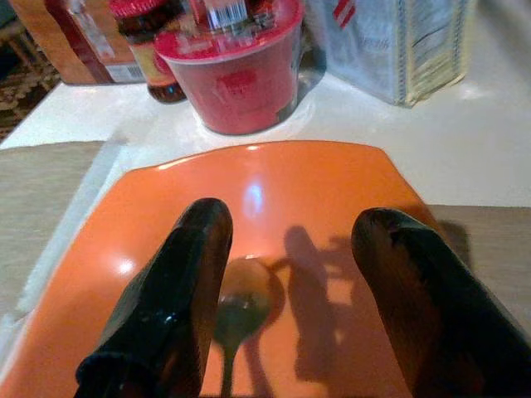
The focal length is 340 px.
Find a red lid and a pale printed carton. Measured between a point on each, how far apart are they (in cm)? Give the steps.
Red lid: pixel (286, 18), depth ≈ 25.3 cm
Pale printed carton: pixel (406, 46), depth ≈ 22.3 cm
Difference in the image plane ≈ 8.5 cm
Depth difference = 25.3 - 22.3 = 3.0 cm
Distance = √(difference in the image plane² + depth difference²) = √(8.5² + 3.0²) = 9.0 cm
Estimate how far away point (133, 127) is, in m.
0.370
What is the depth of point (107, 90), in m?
0.436
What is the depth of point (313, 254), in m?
0.184
